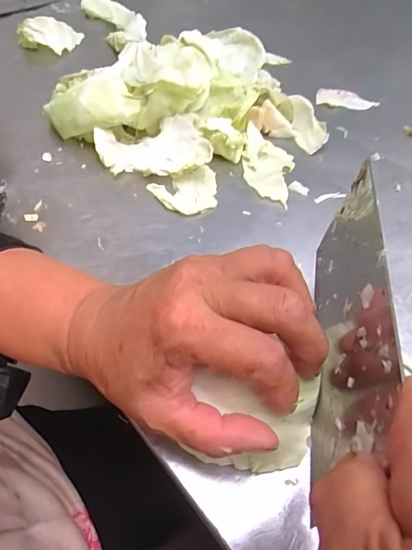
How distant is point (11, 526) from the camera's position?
257 millimetres

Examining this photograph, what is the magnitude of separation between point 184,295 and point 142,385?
0.05 m

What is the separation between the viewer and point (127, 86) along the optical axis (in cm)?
38.3

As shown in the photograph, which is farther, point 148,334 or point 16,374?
point 16,374

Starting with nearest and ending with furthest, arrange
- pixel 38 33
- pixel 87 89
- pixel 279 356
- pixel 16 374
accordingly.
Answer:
pixel 279 356, pixel 16 374, pixel 87 89, pixel 38 33

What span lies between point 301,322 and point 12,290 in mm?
155

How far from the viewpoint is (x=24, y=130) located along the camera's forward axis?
1.280ft

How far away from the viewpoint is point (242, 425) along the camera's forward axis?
0.18 m

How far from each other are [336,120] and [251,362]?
39.9cm

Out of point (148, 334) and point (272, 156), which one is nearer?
point (148, 334)

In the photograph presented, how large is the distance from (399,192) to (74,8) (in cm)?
53.3

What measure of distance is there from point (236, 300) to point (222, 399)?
5.6 centimetres

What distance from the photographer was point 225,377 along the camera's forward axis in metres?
0.20

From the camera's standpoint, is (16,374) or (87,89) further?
(87,89)

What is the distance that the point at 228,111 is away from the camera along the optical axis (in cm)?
41.5

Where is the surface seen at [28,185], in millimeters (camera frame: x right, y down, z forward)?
(-152, -77, 337)

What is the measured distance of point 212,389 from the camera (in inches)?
7.78

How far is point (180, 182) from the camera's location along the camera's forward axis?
35.9 centimetres

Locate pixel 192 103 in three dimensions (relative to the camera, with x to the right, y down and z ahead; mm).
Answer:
(-13, -169, 389)

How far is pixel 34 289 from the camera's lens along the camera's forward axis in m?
0.22

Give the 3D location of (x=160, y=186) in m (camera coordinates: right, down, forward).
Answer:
(-0.041, -0.079, 0.352)

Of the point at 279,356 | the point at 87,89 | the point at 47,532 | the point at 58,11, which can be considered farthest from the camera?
the point at 58,11

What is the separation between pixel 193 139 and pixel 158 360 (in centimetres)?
24.9
